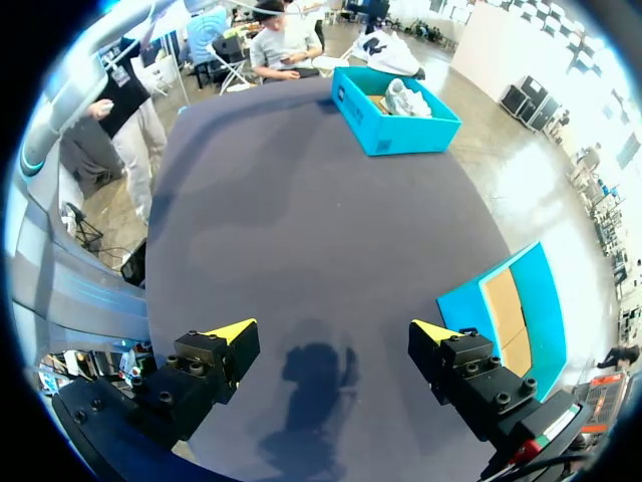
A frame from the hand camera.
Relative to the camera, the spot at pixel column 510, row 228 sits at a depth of 155.5 centimetres.
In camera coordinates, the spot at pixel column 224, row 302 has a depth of 36.8 centimetres.
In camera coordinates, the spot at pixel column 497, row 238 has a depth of 49.5 centimetres.
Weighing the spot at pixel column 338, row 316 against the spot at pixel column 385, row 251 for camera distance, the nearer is the spot at pixel column 338, row 316.
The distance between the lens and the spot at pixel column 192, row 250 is 39.9 centimetres.
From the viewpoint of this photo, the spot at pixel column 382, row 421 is 30.5 centimetres away.
